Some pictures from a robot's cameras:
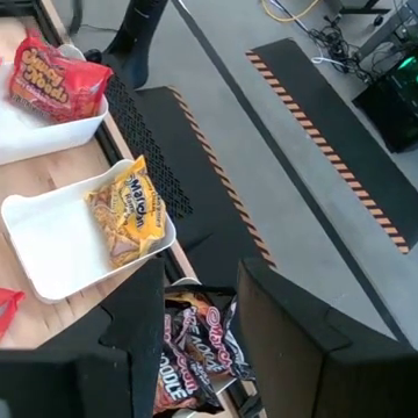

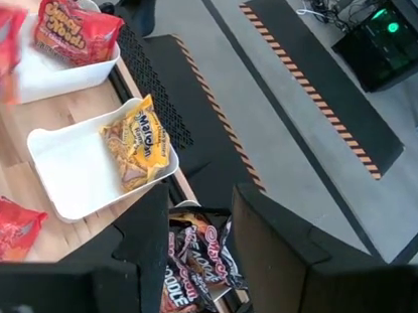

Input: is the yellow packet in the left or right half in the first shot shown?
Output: Left
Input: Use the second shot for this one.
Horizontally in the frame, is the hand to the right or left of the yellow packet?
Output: Right
